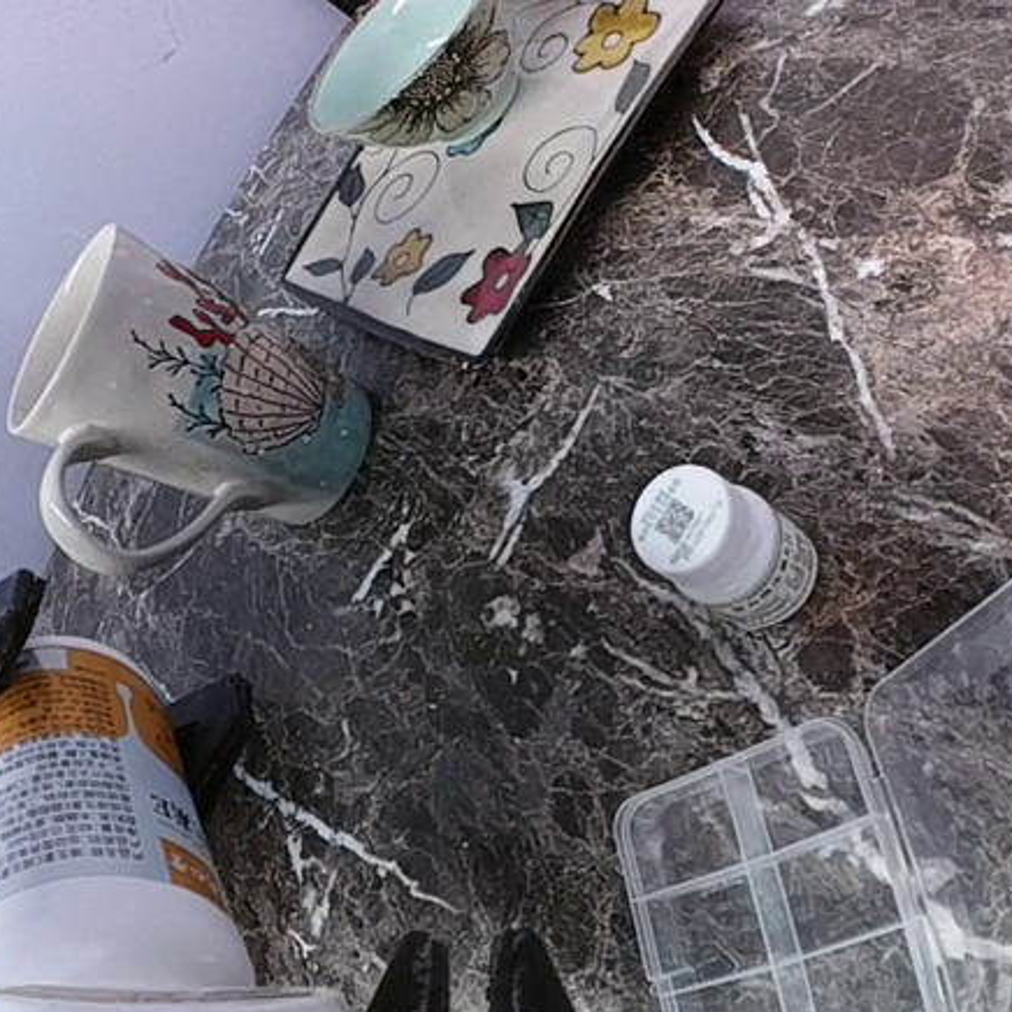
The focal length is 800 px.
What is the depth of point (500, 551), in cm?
27.2
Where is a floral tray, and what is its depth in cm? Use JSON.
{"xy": [428, 244], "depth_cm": 34.8}
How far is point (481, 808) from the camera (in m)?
0.243
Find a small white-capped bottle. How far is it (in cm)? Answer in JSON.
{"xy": [706, 532], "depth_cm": 16.3}
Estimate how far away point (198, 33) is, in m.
0.568
